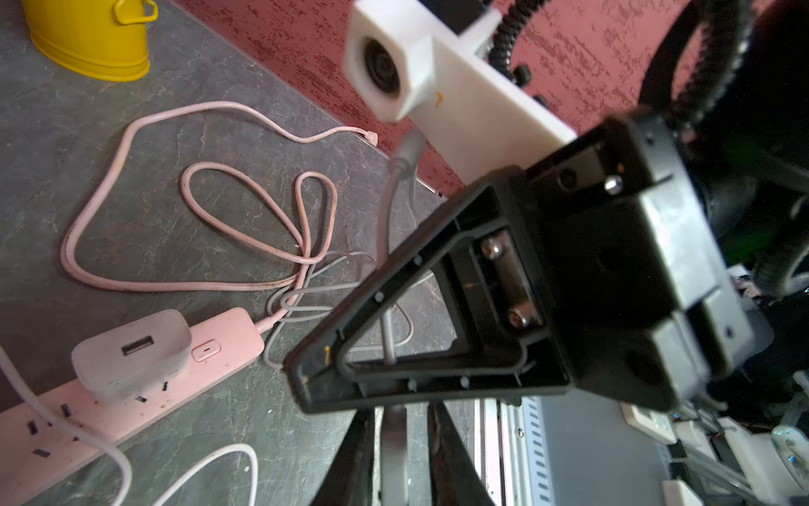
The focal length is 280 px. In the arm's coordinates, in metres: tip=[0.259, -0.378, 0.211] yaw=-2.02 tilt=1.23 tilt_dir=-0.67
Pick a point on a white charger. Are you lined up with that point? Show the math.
White charger: at (130, 359)
Going straight down, the gripper lands at: (401, 411)
Gap right in the picture ≈ -0.100 m
Gap up in the picture ≈ 0.033 m
Picture right, in the arm's axes = (cos(yaw), sin(yaw)) = (cos(-2.02), sin(-2.02)) = (-0.434, -0.901)
Picture up, in the arm's axes = (-sin(yaw), cos(yaw)) = (0.901, -0.434)
Move = gap right × picture right + gap up × picture up = -0.100 × (-0.434, -0.901) + 0.033 × (0.901, -0.434) = (0.073, 0.076) m
Target = tip + move = (0.259, -0.378) + (0.073, 0.076) = (0.332, -0.302) m
Distance to move = √(0.073² + 0.076²) = 0.105 m
Lined up (within 0.02 m)? 0.105 ≥ 0.02, so no
